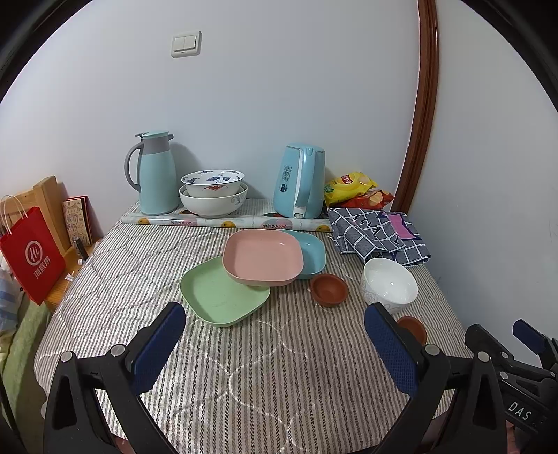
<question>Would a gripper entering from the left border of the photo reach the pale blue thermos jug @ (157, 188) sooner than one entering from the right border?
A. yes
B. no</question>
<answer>A.</answer>
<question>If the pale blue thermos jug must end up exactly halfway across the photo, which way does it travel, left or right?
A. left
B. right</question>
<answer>B.</answer>
